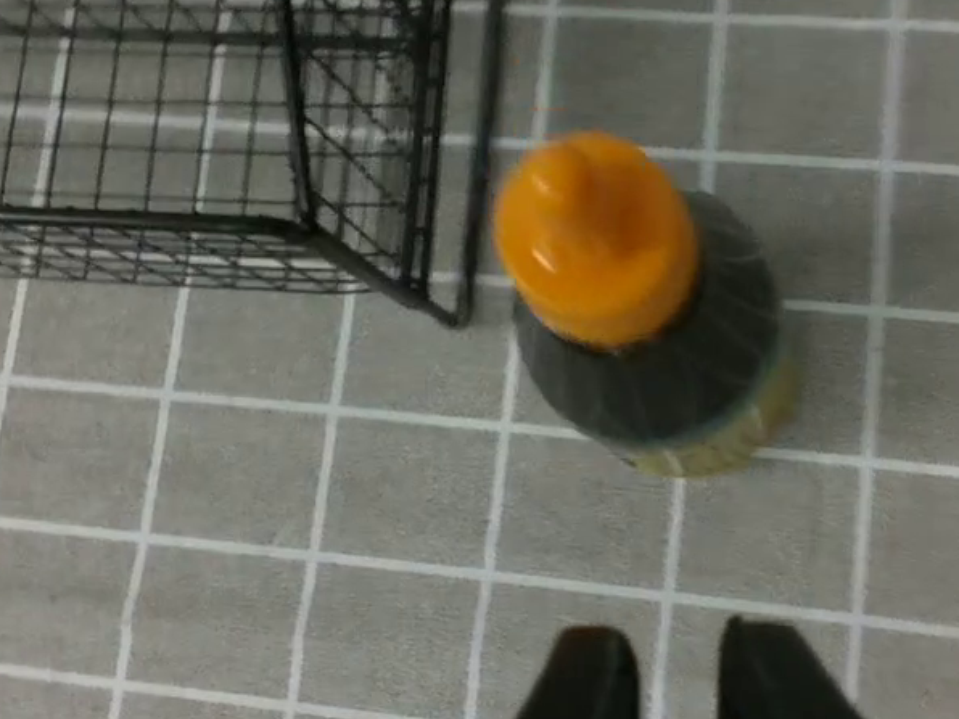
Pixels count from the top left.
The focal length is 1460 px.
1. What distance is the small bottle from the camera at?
I'd estimate 0.233 m.
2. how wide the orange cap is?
About 0.030 m.
